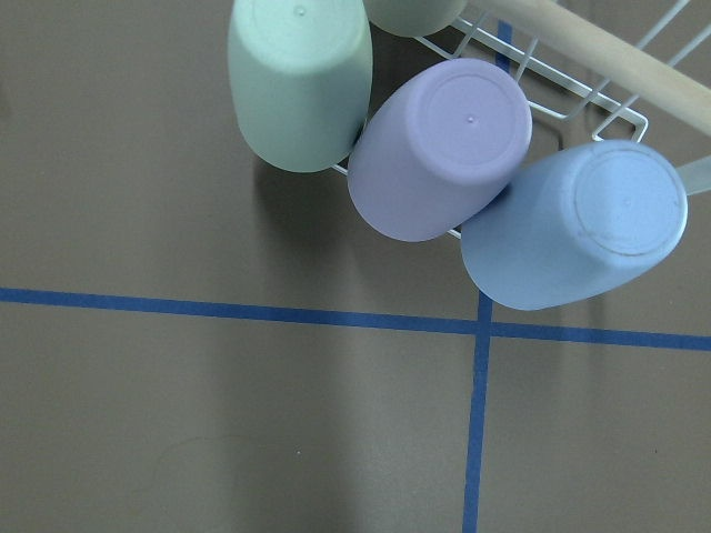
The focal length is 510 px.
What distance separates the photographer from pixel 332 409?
0.365 meters

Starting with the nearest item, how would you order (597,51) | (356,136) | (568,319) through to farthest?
(597,51) < (356,136) < (568,319)

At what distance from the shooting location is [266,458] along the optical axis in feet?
1.205

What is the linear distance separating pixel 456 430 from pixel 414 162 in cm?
22.6

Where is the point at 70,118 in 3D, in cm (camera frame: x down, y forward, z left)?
(-10.7, 37.2, 20.7)

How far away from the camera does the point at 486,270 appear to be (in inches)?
10.89

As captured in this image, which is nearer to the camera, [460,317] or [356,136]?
[356,136]

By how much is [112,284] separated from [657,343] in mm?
389

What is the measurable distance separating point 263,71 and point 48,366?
0.291 metres

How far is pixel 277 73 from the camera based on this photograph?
210mm

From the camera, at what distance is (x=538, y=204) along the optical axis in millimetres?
217

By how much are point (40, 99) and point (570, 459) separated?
1.509 ft

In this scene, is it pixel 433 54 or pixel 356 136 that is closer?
pixel 356 136

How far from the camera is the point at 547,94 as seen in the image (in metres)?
0.358

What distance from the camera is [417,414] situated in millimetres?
363

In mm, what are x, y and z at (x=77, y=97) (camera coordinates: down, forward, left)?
(-122, 372, 202)

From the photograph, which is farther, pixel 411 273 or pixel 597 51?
pixel 411 273

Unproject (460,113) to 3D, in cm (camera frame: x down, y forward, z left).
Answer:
(-6.0, 20.5, -4.2)

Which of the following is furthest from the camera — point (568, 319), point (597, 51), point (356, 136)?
point (568, 319)

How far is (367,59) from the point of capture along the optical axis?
0.228 metres

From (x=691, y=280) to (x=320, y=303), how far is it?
260 millimetres

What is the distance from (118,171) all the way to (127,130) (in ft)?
0.100

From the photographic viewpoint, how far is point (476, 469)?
362mm
